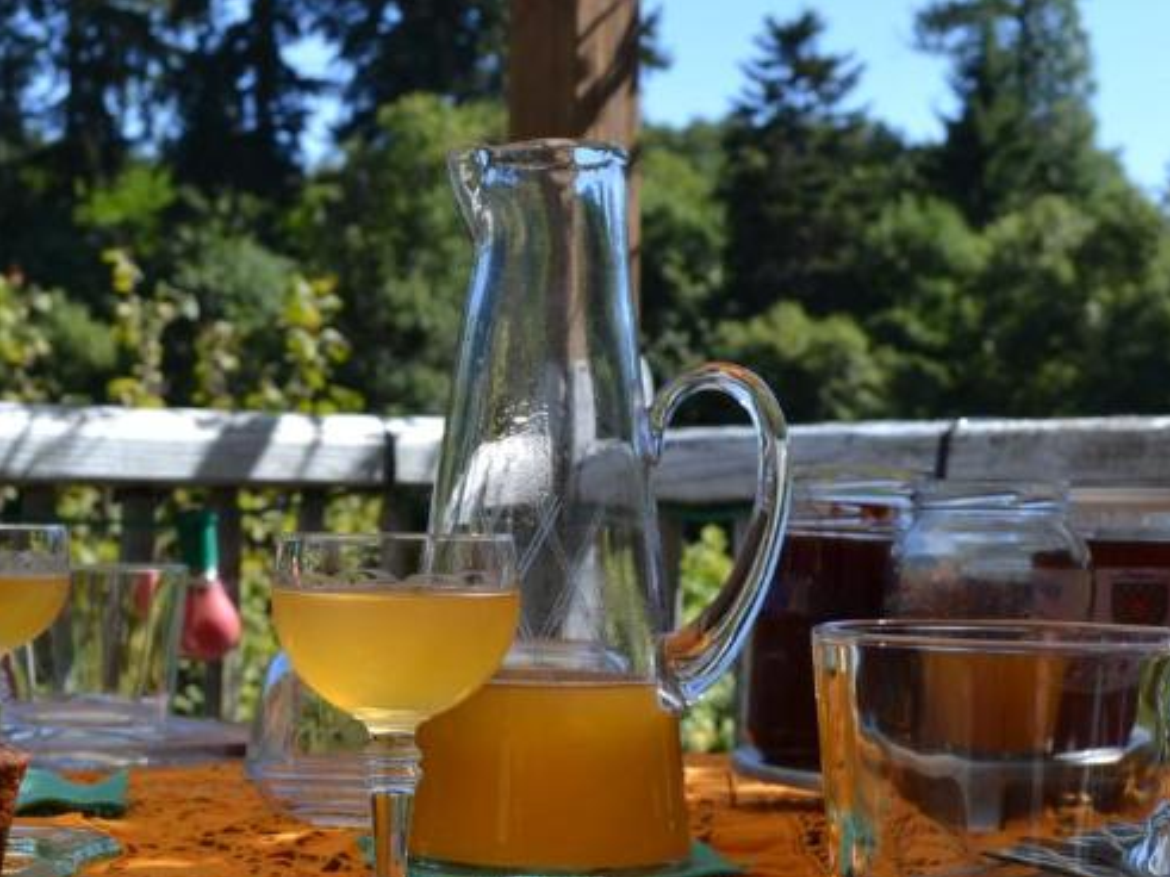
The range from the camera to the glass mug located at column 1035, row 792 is 35 in.
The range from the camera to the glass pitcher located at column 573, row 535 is 44 in.
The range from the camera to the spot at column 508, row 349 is 44 in.
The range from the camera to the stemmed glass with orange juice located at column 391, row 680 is 38 in.
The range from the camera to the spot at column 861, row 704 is 35 in.
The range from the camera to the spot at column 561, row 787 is 43 in.
